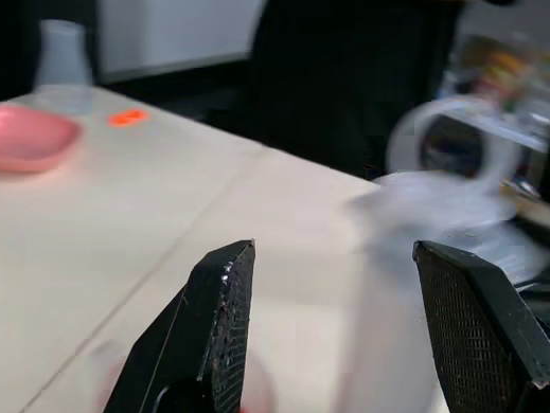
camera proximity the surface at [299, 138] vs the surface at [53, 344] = surface at [53, 344]
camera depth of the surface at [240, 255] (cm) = 8
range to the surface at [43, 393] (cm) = 30
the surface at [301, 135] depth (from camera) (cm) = 82
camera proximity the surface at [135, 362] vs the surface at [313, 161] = surface at [135, 362]
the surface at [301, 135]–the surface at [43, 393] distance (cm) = 62
